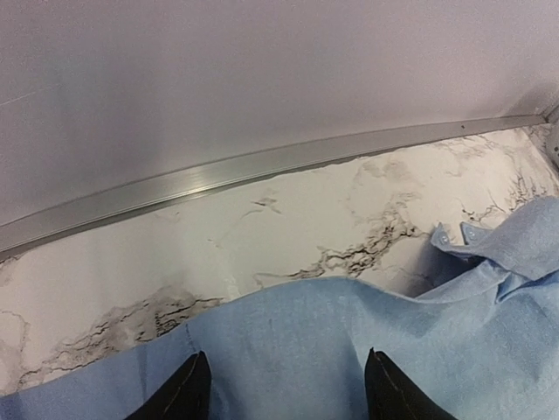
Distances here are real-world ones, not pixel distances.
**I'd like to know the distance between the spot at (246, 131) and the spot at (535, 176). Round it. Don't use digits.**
Thirty-six centimetres.

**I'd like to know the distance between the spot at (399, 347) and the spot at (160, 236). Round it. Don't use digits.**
Fourteen centimetres.

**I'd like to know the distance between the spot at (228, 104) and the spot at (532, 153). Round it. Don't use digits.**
Forty-one centimetres.

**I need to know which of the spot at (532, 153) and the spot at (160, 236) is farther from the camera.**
The spot at (532, 153).

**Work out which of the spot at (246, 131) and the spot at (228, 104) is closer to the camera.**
The spot at (228, 104).

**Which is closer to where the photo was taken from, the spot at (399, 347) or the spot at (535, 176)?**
The spot at (399, 347).

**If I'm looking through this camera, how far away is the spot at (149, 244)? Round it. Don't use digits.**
Sixteen centimetres.

